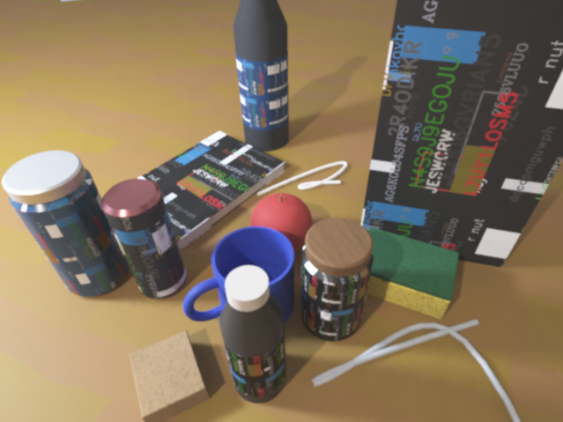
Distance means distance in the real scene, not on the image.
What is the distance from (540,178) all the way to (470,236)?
3.90 inches

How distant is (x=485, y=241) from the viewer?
0.43 meters

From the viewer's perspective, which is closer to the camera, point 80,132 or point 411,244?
point 411,244

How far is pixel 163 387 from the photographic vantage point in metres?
0.34

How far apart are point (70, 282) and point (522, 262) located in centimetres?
51.9

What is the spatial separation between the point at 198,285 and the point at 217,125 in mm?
412

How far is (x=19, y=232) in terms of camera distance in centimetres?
52.2

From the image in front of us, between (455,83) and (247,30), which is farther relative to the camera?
(247,30)

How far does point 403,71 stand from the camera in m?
0.33

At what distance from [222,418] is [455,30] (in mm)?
380

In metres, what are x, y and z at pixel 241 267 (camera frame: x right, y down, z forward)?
(-0.028, 0.040, 0.280)

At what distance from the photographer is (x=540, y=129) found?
0.34 m

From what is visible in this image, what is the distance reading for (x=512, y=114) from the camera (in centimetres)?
33.3

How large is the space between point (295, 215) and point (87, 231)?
0.693 ft

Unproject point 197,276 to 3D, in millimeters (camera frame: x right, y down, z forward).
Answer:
(-98, 77, 461)

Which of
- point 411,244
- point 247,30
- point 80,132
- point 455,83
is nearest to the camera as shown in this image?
point 455,83

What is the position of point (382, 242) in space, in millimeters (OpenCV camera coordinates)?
(115, 36, 437)

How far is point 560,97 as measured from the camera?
31.3cm

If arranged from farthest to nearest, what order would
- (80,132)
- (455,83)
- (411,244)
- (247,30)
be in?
(80,132) > (247,30) > (411,244) > (455,83)

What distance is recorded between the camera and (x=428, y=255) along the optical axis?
421mm

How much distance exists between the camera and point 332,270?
31.6cm

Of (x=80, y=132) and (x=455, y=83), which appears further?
(x=80, y=132)

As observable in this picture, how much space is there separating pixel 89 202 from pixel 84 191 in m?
0.01
